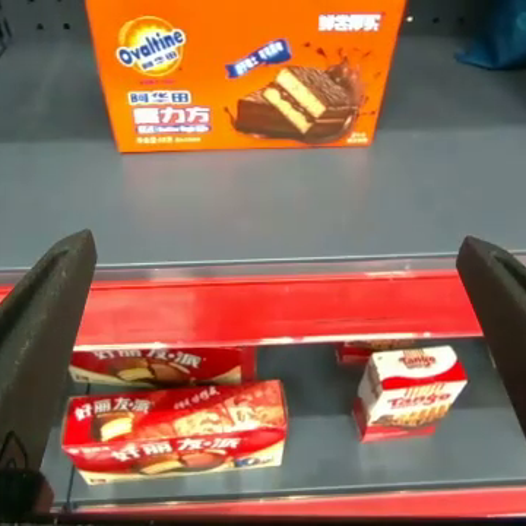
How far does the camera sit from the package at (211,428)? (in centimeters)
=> 51.8 cm
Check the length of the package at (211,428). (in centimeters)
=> 24.2 cm
